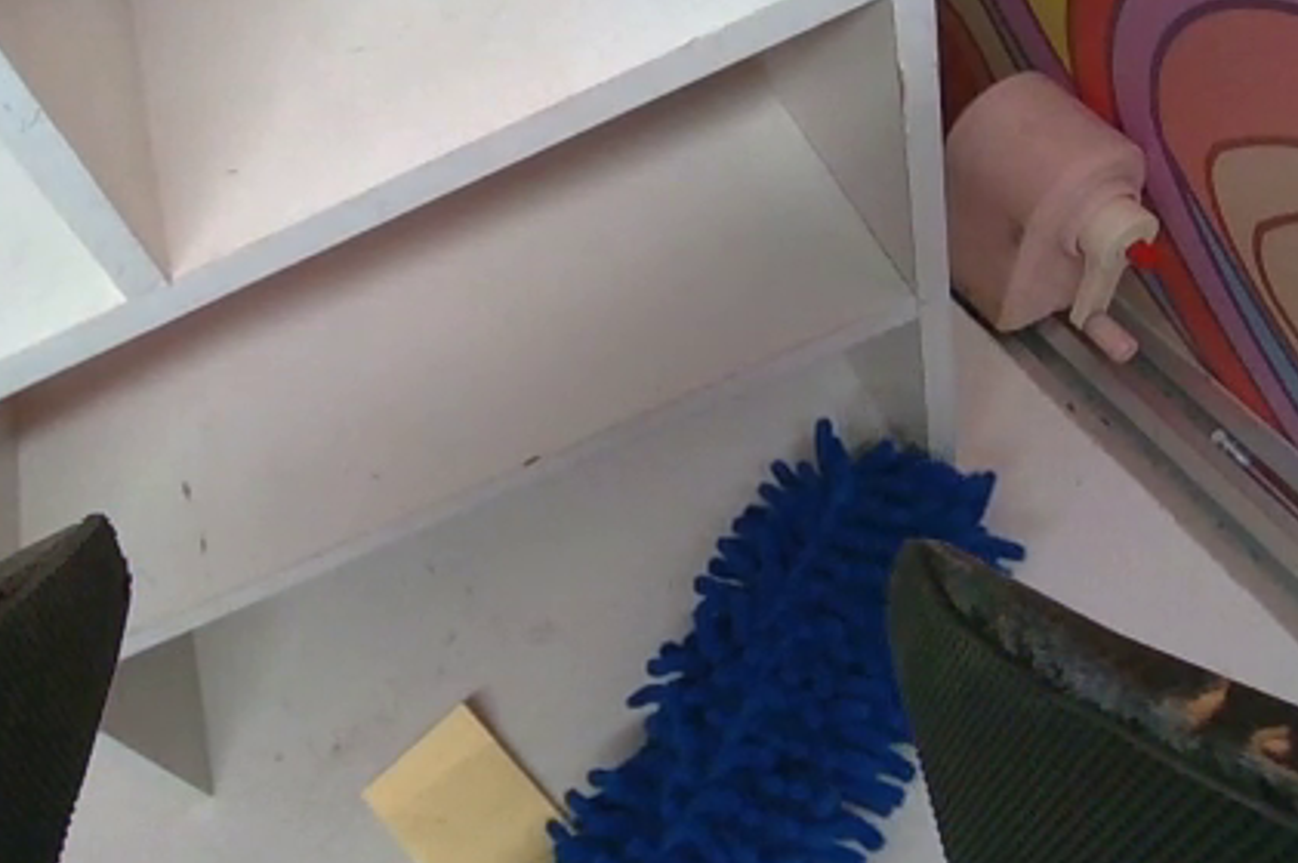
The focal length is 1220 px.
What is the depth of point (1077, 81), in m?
0.473
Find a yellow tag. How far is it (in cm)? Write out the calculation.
Location: (470, 818)
Edges: (416, 862), (523, 770)
Apparent size = sqrt((523 - 416)^2 + (862 - 770)^2) = 141 px
Physical size: about 5.2 cm
Distance = focal length * physical size / apparent size = 1220 * 5.2 / 141 = 45.0 cm
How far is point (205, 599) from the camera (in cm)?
39.4
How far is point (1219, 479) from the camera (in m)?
0.462
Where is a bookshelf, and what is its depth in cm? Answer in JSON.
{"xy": [263, 241], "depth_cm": 28.8}
